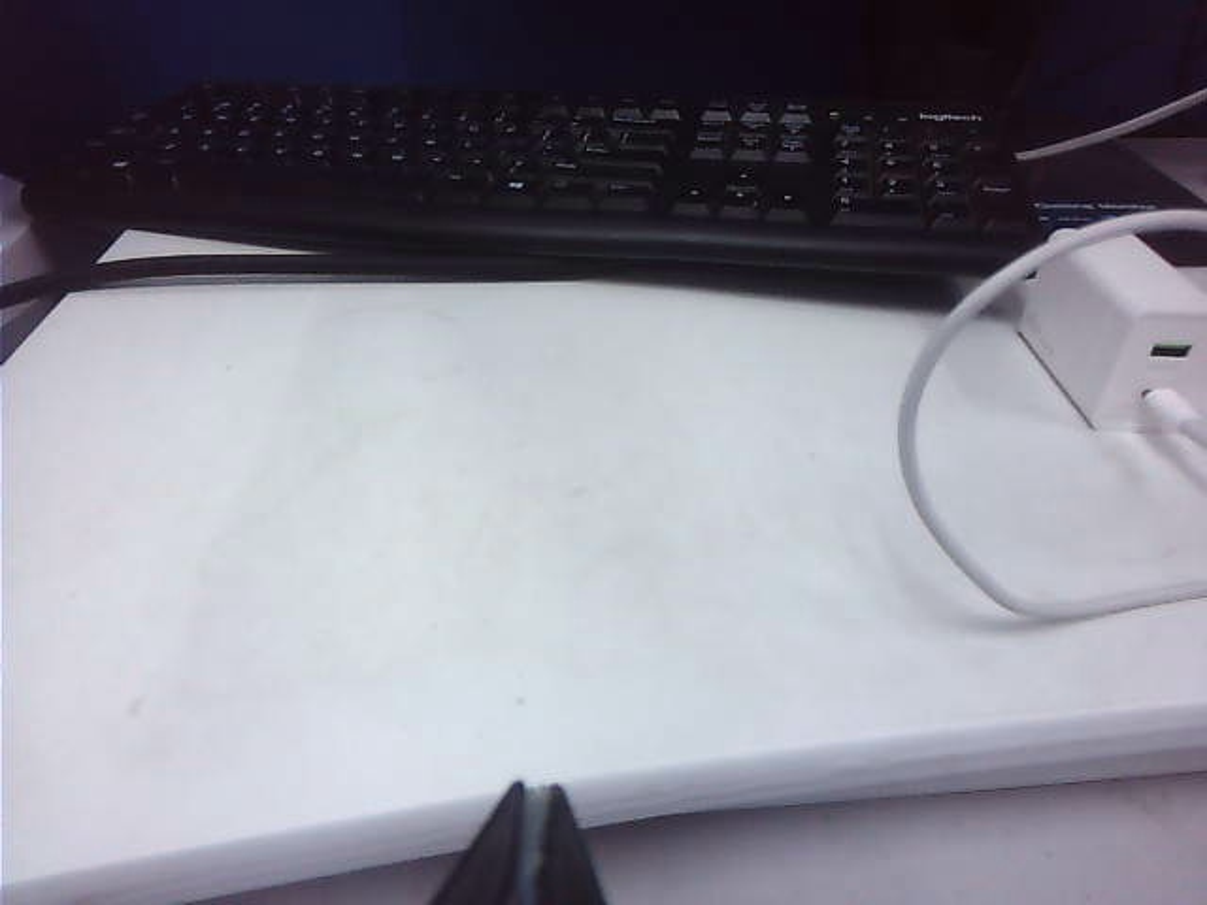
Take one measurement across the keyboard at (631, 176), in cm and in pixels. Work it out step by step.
Physical size ≈ 44.1 cm
Edges: (64, 156), (1023, 191)
Size in the image = √((1023 − 64)² + (191 − 156)²) = 960 px
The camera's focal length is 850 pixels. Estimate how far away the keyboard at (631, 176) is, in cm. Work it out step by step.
Distance = focal length × physical size ÷ size in the image = 850 × 44.1 ÷ 960 = 39.0 cm
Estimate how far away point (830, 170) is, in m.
0.372
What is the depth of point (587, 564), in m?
0.228
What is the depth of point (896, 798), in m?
0.218
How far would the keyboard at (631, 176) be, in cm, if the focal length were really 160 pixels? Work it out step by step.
Distance = focal length × physical size ÷ size in the image = 160 × 44.1 ÷ 960 = 7.3 cm
